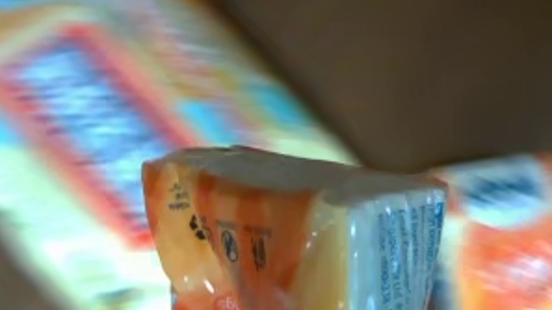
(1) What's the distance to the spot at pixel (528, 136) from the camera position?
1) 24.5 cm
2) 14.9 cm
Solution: 1) 24.5 cm
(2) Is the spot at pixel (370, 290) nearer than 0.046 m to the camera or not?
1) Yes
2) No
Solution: 2) No
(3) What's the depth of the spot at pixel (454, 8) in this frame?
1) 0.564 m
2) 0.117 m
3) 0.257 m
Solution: 3) 0.257 m
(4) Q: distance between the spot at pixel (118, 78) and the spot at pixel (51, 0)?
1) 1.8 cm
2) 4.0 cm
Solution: 2) 4.0 cm
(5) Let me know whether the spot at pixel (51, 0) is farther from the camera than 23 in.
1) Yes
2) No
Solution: 2) No
